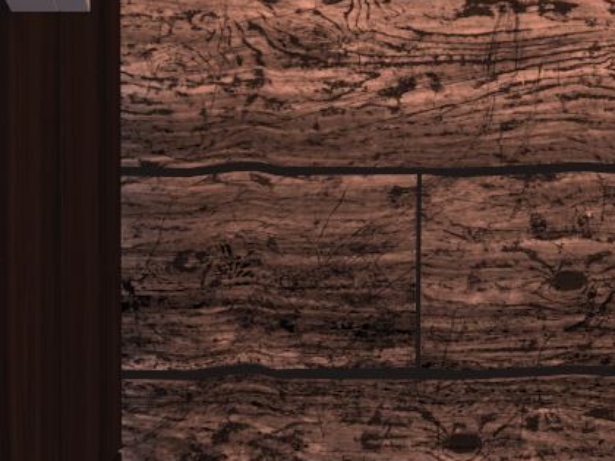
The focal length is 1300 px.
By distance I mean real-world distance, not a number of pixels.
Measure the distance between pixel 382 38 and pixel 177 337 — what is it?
0.34 meters

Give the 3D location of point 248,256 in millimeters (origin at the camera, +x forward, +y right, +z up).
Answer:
(1232, -56, -25)

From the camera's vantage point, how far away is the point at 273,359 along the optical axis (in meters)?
1.23

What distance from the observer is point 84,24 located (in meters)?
0.66

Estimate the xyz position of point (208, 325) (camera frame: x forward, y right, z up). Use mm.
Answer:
(1224, -93, -90)

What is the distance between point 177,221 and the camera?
123cm

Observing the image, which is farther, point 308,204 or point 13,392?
point 308,204

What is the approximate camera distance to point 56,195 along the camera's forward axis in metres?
0.51

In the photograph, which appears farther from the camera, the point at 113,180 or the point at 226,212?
the point at 226,212

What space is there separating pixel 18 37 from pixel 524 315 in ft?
3.00

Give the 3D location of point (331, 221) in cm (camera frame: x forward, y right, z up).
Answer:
(124, 2, 1)

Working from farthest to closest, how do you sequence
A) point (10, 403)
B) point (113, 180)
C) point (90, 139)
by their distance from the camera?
point (113, 180) > point (90, 139) > point (10, 403)

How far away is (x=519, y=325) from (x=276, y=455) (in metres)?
0.26

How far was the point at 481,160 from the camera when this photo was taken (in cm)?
126

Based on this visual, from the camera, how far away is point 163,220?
48.4 inches

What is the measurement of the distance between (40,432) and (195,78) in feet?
2.74

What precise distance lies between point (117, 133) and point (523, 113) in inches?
18.2

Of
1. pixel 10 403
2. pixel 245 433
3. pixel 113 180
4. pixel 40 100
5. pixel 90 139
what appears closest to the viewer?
pixel 10 403

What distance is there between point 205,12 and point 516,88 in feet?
0.99

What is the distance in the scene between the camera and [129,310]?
122 centimetres

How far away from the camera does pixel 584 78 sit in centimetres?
128

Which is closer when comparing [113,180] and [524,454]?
[113,180]

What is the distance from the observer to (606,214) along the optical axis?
1268 millimetres
